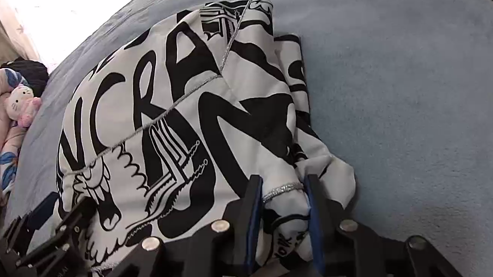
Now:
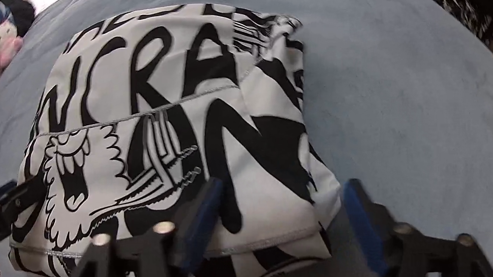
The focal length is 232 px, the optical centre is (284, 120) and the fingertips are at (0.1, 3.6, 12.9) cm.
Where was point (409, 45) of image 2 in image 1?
[408, 14]
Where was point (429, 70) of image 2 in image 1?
[434, 33]
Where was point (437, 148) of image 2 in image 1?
[460, 108]
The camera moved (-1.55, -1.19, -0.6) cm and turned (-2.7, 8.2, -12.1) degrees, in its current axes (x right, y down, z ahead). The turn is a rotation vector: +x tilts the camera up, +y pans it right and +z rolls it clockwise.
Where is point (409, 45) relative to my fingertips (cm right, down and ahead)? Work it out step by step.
Same point in image 1: (408, 14)
Lens distortion: too large to triangulate
Depth by eye: about 21.9 cm
Right of the camera: about 13.8 cm
Down from the camera: about -8.2 cm
From the fingertips = (right, down, depth) - fingertips = (13.8, -8.2, 21.9) - (0.1, 3.6, 12.9) = (13.7, -11.8, 9.0) cm
Between the fingers? no
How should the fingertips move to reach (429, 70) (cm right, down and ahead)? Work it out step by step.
Same point in image 1: (434, 33)
Lens distortion: too large to triangulate
Depth by eye: about 19.6 cm
Right of the camera: about 14.5 cm
Down from the camera: about -5.0 cm
From the fingertips = (right, down, depth) - fingertips = (14.5, -5.0, 19.6) - (0.1, 3.6, 12.9) = (14.4, -8.6, 6.7) cm
Between the fingers? no
